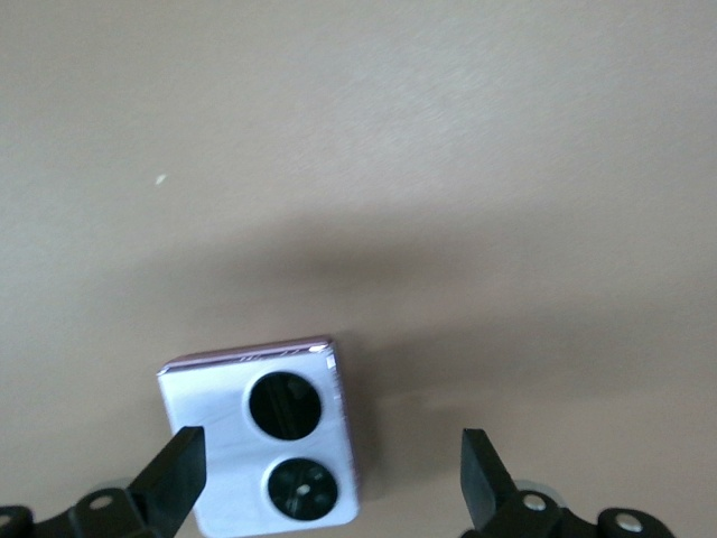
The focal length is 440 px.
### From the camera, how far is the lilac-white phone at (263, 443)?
Somewhere near 7.3 in.

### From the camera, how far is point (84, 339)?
Somewhere near 7.7 in.

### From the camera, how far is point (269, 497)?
Somewhere near 7.5 in.

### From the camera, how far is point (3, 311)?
Somewhere near 7.6 in.

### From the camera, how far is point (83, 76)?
Somewhere near 6.8 in.

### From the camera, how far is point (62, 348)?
Somewhere near 7.7 in.

